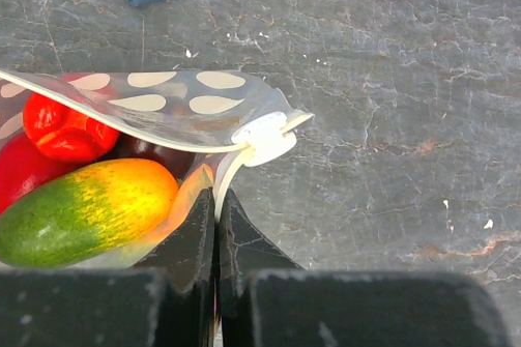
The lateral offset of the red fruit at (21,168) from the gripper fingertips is 5.1 in left.
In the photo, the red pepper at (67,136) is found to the left of the gripper.
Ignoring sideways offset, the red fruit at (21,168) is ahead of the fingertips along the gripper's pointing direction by 3.0 in.
